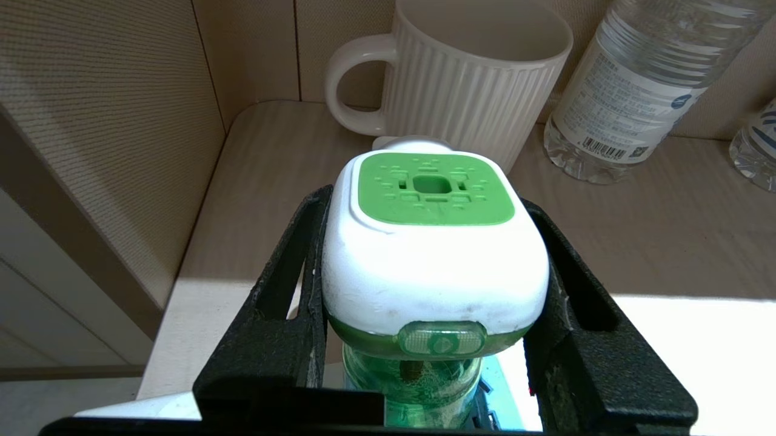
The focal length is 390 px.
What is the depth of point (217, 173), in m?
0.255
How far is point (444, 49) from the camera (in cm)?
18.5
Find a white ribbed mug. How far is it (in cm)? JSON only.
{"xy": [479, 79], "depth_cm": 19.0}
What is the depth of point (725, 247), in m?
0.257
